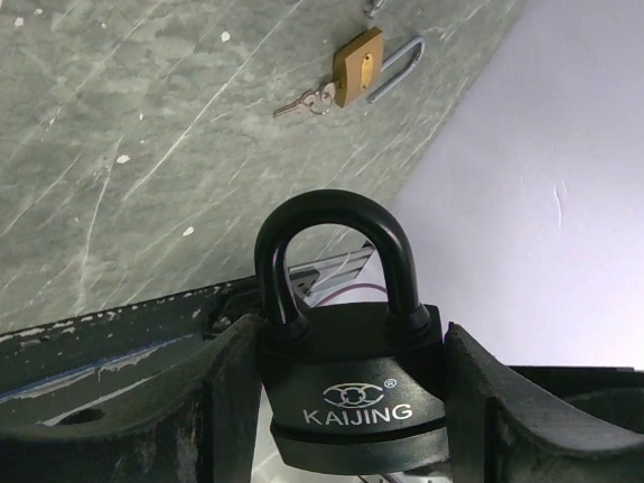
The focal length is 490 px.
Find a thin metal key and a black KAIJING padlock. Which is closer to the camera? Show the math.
Thin metal key: pixel (305, 101), depth ~ 39.3 cm
Black KAIJING padlock: pixel (351, 359), depth ~ 12.8 cm
Depths: 12.8 < 39.3
Answer: black KAIJING padlock
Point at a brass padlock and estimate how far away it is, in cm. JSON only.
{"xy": [357, 58], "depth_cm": 38.7}
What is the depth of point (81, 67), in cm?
23.1
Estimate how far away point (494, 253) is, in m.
0.779
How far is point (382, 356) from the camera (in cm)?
12.7
